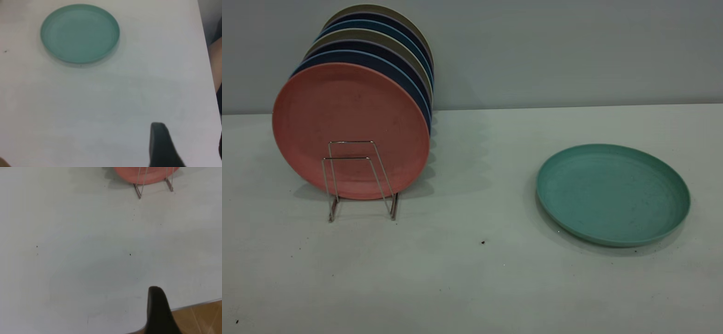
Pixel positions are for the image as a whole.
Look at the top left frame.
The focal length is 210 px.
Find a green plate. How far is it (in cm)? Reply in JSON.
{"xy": [80, 32], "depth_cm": 56.1}
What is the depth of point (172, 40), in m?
0.57
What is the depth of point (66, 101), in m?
0.47
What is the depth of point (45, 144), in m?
0.42
